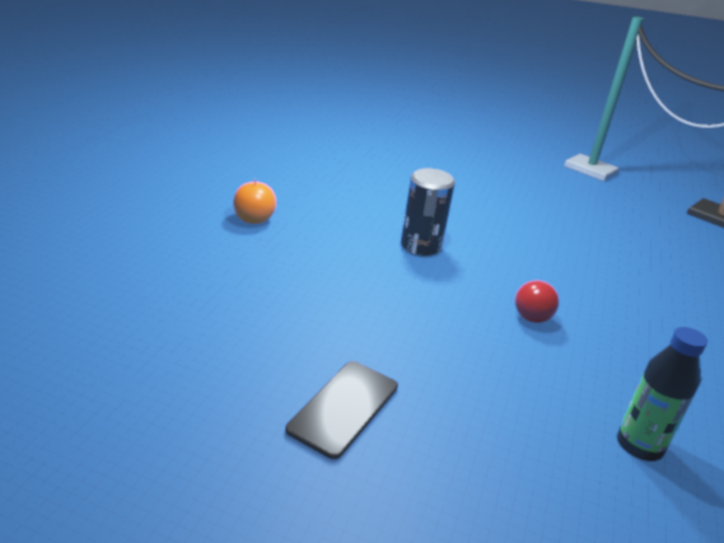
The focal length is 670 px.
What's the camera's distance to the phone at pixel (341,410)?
About 73.8 centimetres.
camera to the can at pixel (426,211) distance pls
About 100.0 centimetres.
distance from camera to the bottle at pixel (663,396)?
About 69.5 centimetres.
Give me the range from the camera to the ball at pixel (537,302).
About 89.6 centimetres.
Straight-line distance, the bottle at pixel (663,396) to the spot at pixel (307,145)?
About 87.9 centimetres.
